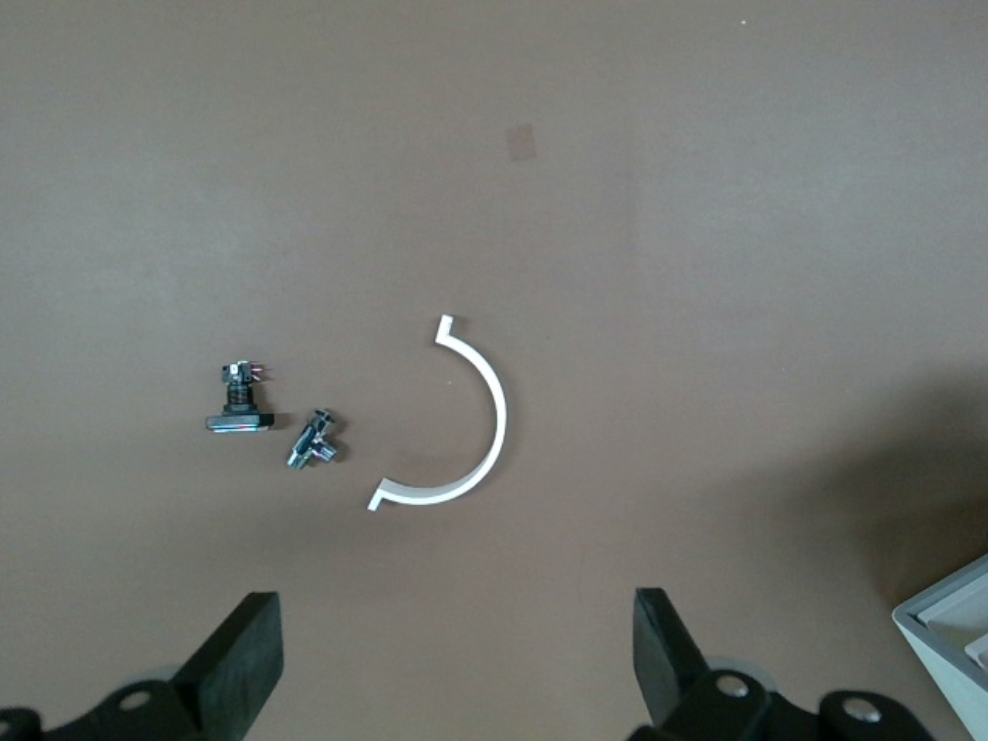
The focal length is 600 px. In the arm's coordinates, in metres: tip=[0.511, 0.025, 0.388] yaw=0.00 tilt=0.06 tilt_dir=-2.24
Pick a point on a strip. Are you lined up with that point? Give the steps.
Strip: pixel (500, 414)
Where the gripper would land: (504, 384)
Offset right in the picture ≈ -0.004 m
Offset up in the picture ≈ -0.026 m
Picture right, in the arm's axes = (cos(yaw), sin(yaw)) = (cos(0.00), sin(0.00)) = (1.000, 0.000)
Picture up, in the arm's axes = (-sin(yaw), cos(yaw)) = (0.000, 1.000)
Move = offset right × picture right + offset up × picture up = -0.004 × (1.000, 0.000) + (-0.026) × (0.000, 1.000) = (-0.004, -0.026) m
Target = tip + move = (0.511, 0.025) + (-0.004, -0.026) = (0.507, -0.001) m
Length of the move = √((-0.004)² + (-0.026)²) = 0.026 m
Lined up (within 0.02 m)? 0.026 ≥ 0.02, so no
